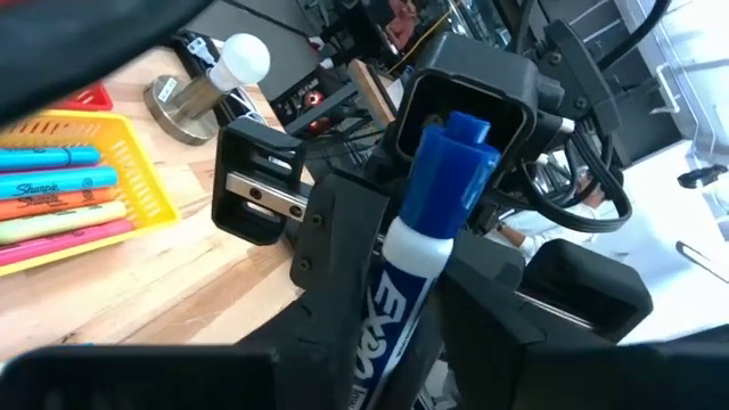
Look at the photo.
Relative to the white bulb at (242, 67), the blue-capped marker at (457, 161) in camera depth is closer.
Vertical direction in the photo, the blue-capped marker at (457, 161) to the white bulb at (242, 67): up.
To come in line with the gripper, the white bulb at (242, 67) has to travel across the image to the right.
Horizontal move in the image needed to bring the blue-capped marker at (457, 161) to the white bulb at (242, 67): left.
